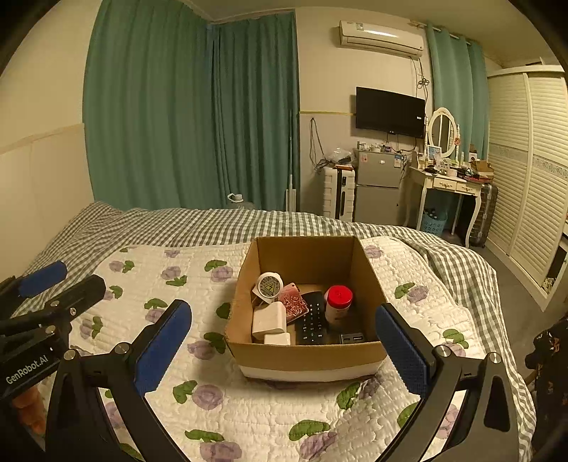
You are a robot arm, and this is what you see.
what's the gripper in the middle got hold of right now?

it doesn't look like it's holding anything, its jaws are open.

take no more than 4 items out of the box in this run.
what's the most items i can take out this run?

4 items

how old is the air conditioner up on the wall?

i can't tell its age from a photo.

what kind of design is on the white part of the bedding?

it has purple flowers with green leaves.

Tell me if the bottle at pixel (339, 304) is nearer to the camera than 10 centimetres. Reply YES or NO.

NO

